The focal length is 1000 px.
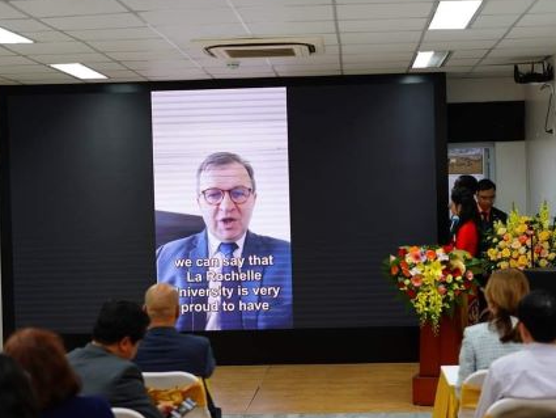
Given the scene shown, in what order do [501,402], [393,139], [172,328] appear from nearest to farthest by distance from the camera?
[501,402] < [172,328] < [393,139]

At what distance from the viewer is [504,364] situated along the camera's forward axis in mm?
3704

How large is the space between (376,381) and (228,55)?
3111 mm

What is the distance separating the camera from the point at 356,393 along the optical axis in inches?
326

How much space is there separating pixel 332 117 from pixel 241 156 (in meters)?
1.00

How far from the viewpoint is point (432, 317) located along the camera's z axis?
24.5ft

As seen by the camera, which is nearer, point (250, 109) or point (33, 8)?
point (33, 8)

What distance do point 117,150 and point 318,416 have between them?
13.2ft

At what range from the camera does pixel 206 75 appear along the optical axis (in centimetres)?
996

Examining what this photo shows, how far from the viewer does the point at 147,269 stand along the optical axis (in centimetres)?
1027

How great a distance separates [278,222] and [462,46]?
2632 millimetres

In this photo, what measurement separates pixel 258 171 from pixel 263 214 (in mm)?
437

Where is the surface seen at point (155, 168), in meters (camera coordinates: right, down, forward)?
(-1.25, -0.41, 10.27)

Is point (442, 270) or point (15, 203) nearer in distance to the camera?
point (442, 270)

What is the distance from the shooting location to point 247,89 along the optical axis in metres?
10.2

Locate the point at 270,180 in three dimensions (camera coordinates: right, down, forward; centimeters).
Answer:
(-8, -29, 1010)

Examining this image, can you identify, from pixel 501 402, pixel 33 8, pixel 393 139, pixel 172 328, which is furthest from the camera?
pixel 393 139

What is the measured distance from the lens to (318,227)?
10.1m

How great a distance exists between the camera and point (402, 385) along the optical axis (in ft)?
28.1

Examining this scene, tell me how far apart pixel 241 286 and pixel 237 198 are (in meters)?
0.88

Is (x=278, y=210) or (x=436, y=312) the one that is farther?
(x=278, y=210)

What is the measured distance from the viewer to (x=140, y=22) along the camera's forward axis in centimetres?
724

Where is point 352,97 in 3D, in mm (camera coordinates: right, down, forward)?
(753, -1122, 10144)
